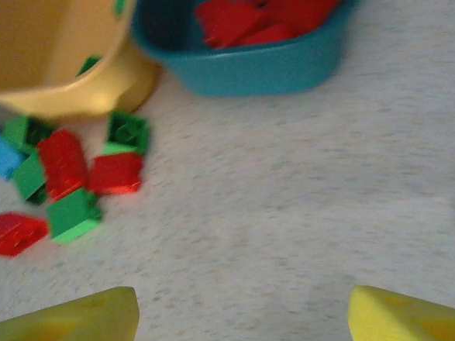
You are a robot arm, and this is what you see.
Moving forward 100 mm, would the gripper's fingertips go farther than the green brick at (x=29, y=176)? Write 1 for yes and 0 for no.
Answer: 0
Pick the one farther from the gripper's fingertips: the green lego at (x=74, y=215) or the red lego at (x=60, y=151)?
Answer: the red lego
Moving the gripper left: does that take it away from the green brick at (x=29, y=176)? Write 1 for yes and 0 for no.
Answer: 0
